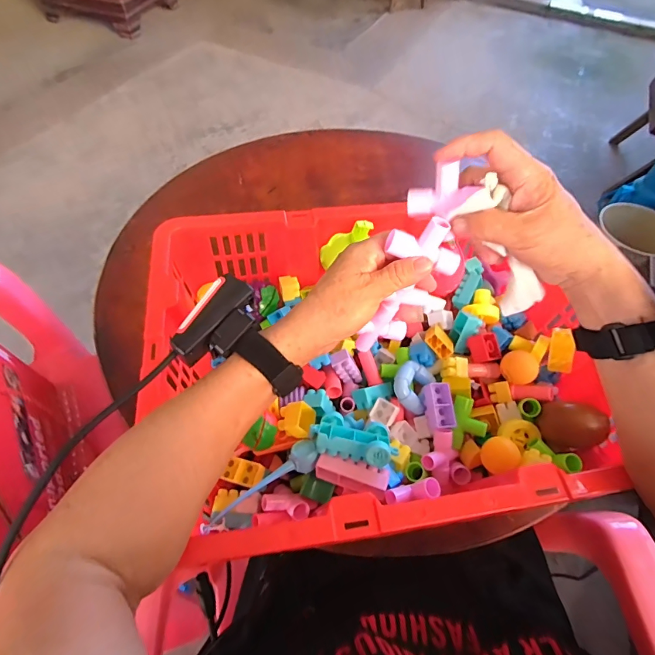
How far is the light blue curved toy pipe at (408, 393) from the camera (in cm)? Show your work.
Edge pixels: (421, 365), (405, 410)
True span ≈ 5.4 cm
Apparent span = √((421 − 405)² + (410 − 365)²) = 48 px
Focal length ≈ 410 px
Depth = focal length × true span ÷ apparent span = 410 × 5.4 ÷ 48 = 46.1 cm
